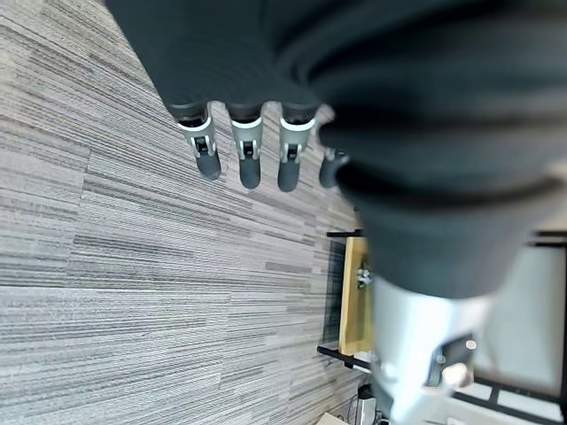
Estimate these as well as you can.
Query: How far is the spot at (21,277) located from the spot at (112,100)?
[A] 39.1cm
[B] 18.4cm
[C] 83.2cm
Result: A
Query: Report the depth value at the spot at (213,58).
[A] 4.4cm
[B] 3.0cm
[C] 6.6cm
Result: C
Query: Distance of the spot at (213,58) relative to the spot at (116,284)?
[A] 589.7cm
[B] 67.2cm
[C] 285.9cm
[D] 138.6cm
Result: B
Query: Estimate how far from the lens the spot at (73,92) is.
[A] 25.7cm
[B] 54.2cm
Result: B
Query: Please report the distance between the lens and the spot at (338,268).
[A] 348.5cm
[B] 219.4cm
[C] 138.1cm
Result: C
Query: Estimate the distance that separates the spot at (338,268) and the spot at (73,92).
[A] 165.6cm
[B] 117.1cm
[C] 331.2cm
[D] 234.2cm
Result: B
